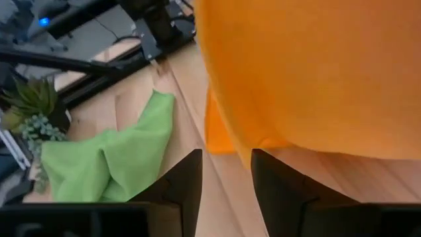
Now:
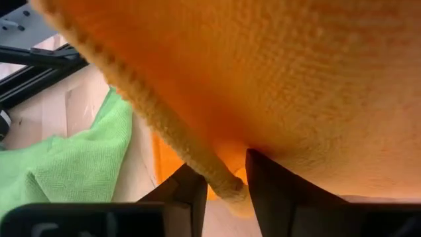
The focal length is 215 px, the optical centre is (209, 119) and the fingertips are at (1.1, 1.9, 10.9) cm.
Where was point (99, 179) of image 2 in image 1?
[149, 159]
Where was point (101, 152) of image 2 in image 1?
[150, 138]
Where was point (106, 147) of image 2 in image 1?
[153, 135]
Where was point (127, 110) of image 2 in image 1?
[168, 108]
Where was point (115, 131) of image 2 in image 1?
[160, 123]
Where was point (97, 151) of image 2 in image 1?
[147, 137]
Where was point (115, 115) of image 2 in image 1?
[159, 112]
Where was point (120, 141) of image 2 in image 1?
[164, 131]
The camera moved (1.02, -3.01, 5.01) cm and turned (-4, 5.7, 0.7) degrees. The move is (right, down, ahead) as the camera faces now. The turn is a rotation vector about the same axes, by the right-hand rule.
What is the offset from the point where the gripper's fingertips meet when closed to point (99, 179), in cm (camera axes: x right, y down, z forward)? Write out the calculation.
In image 1: (149, 159)
Lens distortion: small
With the camera's turn undone = (149, 159) rotated by (4, -5.7, -0.7) degrees = (126, 146)
Parallax in y = 146 − 179 = -33 px
Pixels from centre = 146 − 119 = 27 px
Depth = (focal length × move down − pixels from centre × move ahead) ÷ parallax = (215 × (-3.01) − 27 × 5.01) ÷ (-33) = (-647.15 − 135.27) ÷ (-33) = -782.42 ÷ (-33) = 23.7 cm
Right of the camera = (x − centre x) × depth ÷ focal length = (99 − 209) × 23.7 ÷ 215 = -12.1 cm
Down from the camera = (y − centre y) × depth ÷ focal length = (179 − 119) × 23.7 ÷ 215 = 6.6 cm
From the fingertips = (right, down, depth) − fingertips = (-12.1, 6.6, 23.7) − (1.1, 1.9, 10.9) = (-13.2, 4.7, 12.8) cm
Between the fingers? no
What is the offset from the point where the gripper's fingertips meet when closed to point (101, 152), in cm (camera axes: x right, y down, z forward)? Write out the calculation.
In image 1: (150, 138)
Lens distortion: small
With the camera's turn undone = (150, 138) rotated by (4, -5.7, -0.7) degrees = (127, 124)
Parallax in y = 124 − 152 = -28 px
Pixels from centre = 124 − 119 = 5 px
Depth = (focal length × move down − pixels from centre × move ahead) ÷ parallax = (215 × (-3.01) − 5 × 5.01) ÷ (-28) = (-647.15 − 25.05) ÷ (-28) = -672.2 ÷ (-28) = 24.0 cm
Right of the camera ≈ -12.2 cm
Down from the camera ≈ 3.6 cm
From the fingertips = (right, down, depth) − fingertips = (-12.2, 3.6, 24.0) − (1.1, 1.9, 10.9) = (-13.3, 1.7, 13.1) cm
Between the fingers? no
